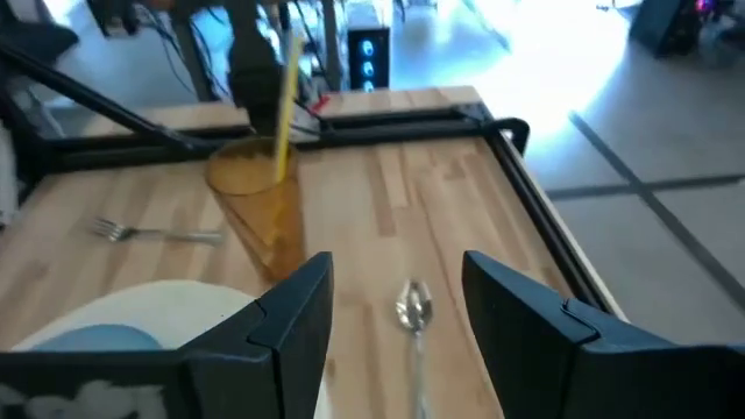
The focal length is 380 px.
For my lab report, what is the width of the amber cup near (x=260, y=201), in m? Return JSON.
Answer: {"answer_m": 0.073}
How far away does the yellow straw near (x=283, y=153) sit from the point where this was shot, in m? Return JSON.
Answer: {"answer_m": 0.370}
